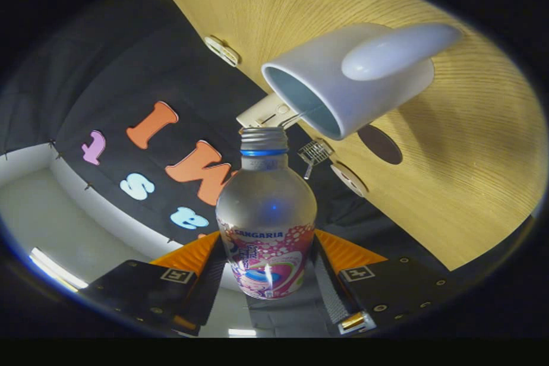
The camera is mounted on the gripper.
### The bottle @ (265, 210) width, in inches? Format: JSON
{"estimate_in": 2.3}

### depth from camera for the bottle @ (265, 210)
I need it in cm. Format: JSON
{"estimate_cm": 9.5}

